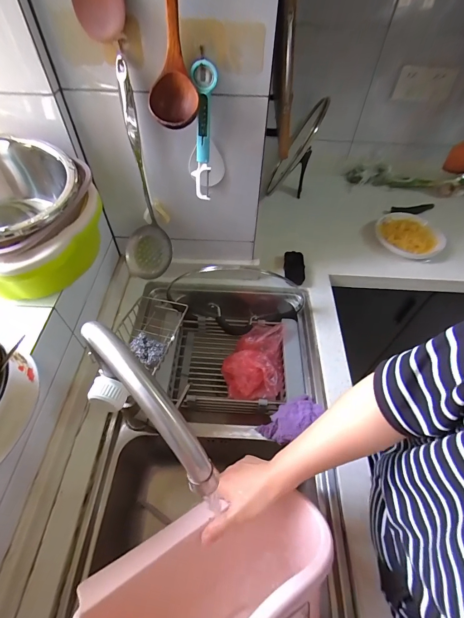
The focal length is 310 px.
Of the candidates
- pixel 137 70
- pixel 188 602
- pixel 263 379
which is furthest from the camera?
pixel 263 379

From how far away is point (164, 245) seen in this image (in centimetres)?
64.8

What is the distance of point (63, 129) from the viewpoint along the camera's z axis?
0.527m

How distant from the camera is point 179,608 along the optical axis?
382 millimetres

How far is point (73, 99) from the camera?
50.2 centimetres

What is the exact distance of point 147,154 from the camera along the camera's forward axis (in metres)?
0.580

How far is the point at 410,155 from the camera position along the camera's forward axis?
1151 mm

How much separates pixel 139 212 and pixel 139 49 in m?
0.285

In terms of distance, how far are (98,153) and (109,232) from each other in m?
0.178

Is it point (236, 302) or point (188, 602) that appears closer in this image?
point (188, 602)

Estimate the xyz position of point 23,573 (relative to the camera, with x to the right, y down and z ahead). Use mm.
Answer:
(-285, 364, 418)

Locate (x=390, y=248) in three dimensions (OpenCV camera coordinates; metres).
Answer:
(0.460, -0.175, 0.885)

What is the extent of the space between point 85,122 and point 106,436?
565mm

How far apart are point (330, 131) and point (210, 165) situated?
67.5 cm

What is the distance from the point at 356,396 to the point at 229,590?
0.317 meters

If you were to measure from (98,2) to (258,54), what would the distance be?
0.240 m

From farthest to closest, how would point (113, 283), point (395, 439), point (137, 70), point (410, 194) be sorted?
1. point (410, 194)
2. point (113, 283)
3. point (137, 70)
4. point (395, 439)

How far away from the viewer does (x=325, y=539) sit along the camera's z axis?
349 mm

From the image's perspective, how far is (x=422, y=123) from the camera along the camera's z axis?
1.070 m

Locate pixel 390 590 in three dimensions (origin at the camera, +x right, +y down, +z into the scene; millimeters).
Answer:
(201, 356, 386)

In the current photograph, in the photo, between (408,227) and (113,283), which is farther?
(408,227)

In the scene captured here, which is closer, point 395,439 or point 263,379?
point 395,439

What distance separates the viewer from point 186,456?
0.270m
